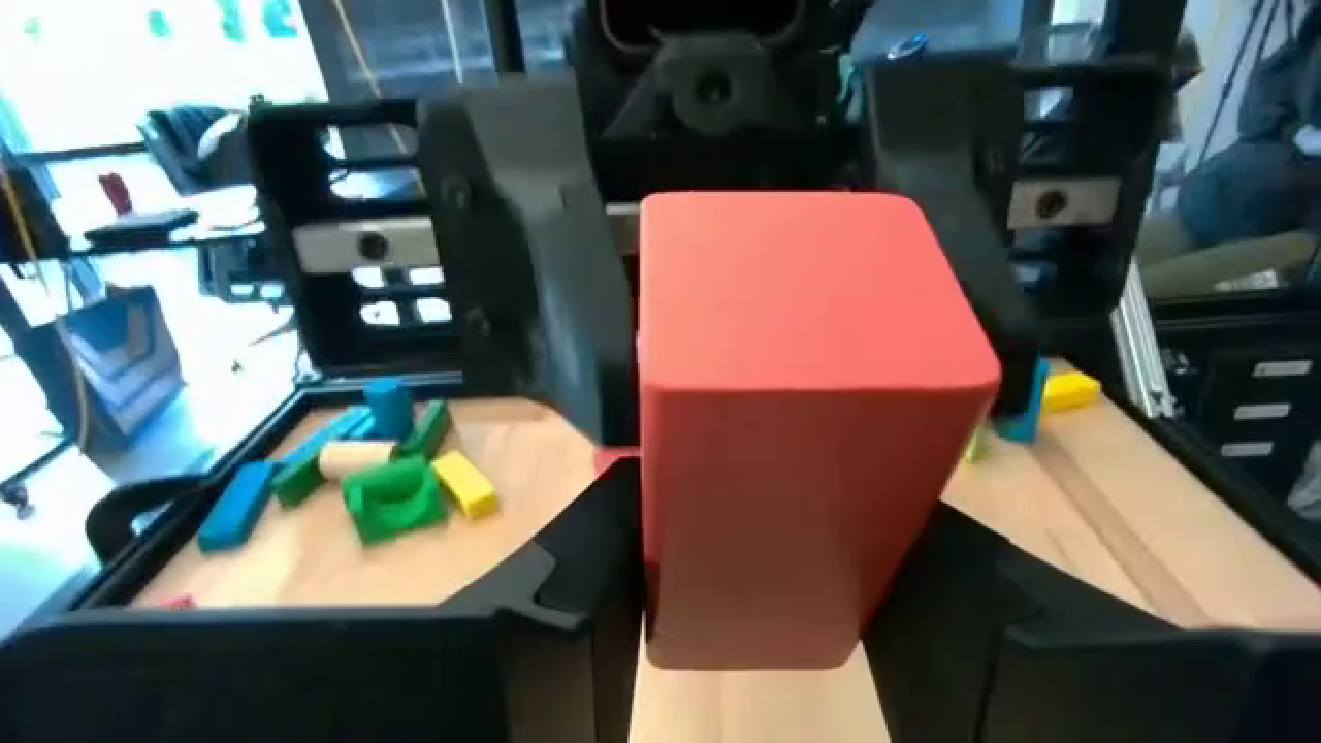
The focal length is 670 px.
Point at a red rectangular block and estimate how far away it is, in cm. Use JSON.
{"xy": [818, 364], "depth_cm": 5.4}
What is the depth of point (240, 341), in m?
2.914
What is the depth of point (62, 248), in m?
1.786
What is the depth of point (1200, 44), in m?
2.654
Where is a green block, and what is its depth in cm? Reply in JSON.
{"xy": [393, 492], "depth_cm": 47.7}
